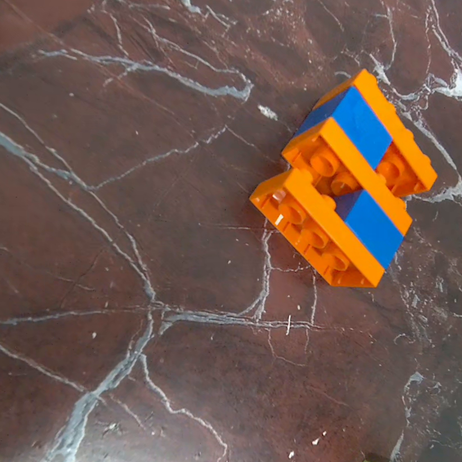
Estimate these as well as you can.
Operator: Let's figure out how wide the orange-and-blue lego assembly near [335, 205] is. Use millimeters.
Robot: 68 millimeters
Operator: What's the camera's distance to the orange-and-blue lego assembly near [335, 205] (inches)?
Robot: 6.6 inches
